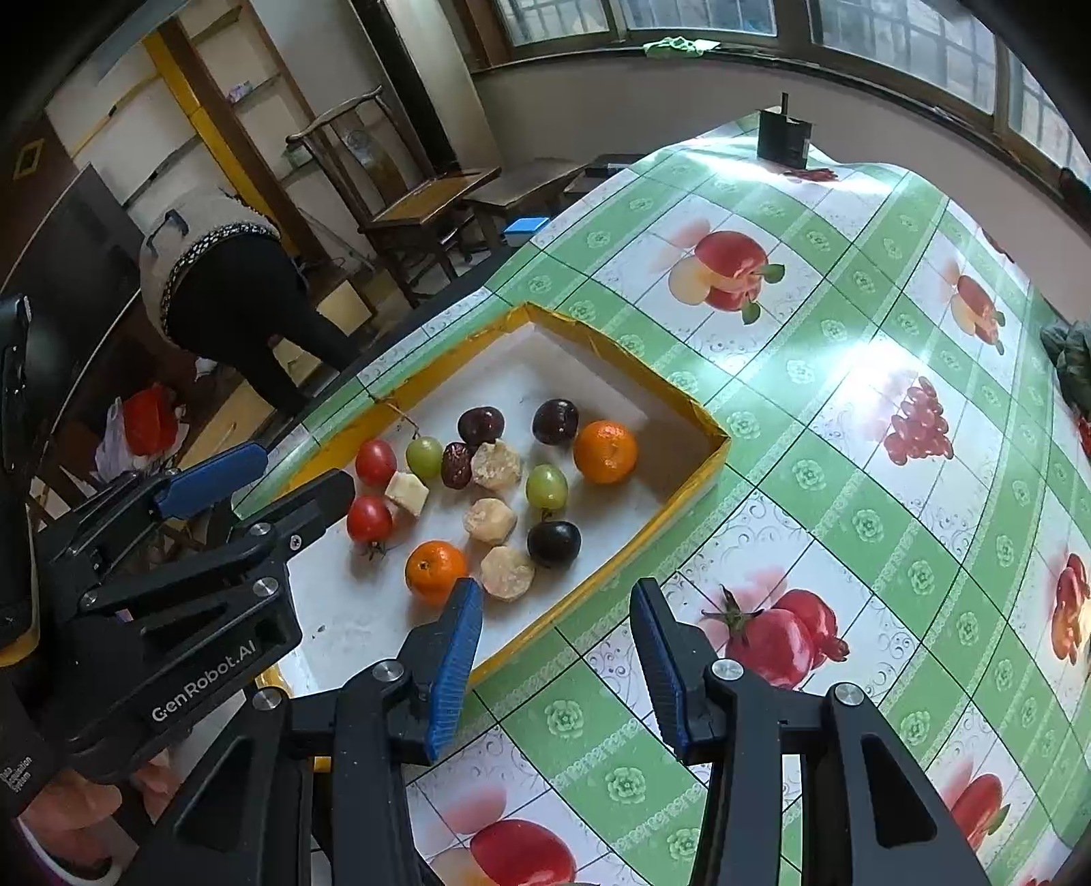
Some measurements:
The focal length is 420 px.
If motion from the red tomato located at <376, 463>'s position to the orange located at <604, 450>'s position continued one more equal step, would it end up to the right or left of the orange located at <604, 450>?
right

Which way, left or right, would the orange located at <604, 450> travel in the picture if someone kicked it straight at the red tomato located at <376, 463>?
left

